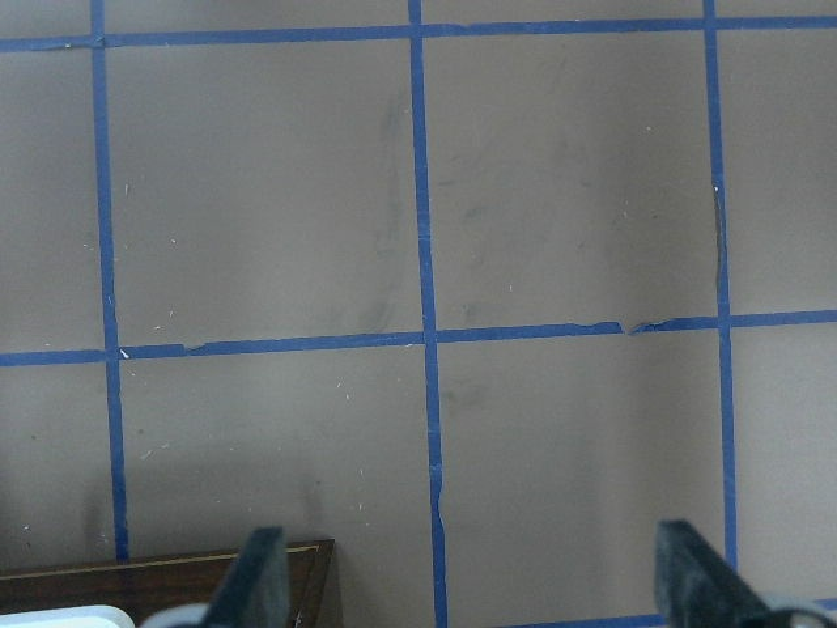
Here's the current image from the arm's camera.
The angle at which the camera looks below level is 87 deg.
